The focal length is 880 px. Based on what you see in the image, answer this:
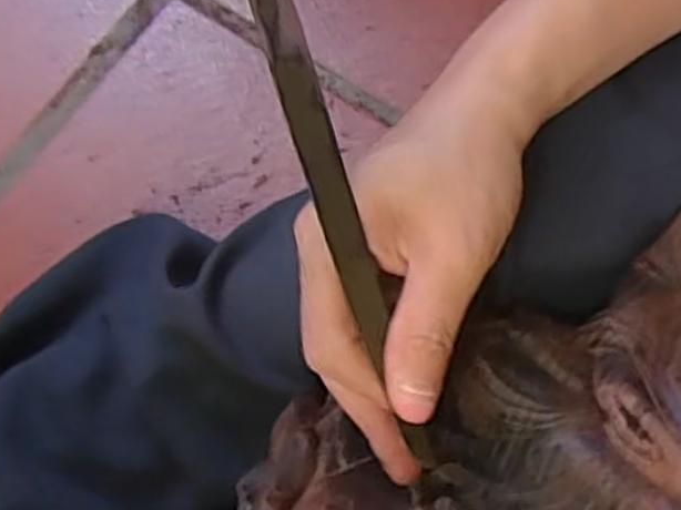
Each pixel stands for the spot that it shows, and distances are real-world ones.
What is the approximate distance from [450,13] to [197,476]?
1.148 feet

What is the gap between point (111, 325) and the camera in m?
0.42

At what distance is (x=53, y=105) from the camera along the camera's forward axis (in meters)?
0.58

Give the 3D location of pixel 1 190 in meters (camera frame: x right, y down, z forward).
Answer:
(-0.209, -0.040, 0.567)

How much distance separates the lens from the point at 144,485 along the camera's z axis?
40.6 cm

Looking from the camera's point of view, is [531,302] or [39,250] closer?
[531,302]

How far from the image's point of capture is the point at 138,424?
1.318 ft

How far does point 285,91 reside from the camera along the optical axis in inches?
10.67

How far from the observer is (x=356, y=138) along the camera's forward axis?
0.56m

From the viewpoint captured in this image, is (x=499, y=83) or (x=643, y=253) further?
(x=643, y=253)

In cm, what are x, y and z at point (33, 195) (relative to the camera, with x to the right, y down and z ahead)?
(-19.0, -3.6, 56.6)

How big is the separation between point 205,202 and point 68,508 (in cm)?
21.0

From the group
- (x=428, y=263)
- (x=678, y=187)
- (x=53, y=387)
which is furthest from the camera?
(x=53, y=387)

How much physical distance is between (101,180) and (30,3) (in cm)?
13.8

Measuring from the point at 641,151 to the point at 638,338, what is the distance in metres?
0.07

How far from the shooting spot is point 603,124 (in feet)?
1.09

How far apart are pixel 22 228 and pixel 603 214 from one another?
36.8 centimetres

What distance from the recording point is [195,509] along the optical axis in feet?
1.32

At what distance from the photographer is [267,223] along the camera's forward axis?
1.317ft

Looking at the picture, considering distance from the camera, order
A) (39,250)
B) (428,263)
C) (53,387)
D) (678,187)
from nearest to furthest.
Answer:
(428,263) < (678,187) < (53,387) < (39,250)

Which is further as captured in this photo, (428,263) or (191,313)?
(191,313)

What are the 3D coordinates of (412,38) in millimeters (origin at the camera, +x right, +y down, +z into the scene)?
(48, -143, 583)

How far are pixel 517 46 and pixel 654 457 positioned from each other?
14.3 cm
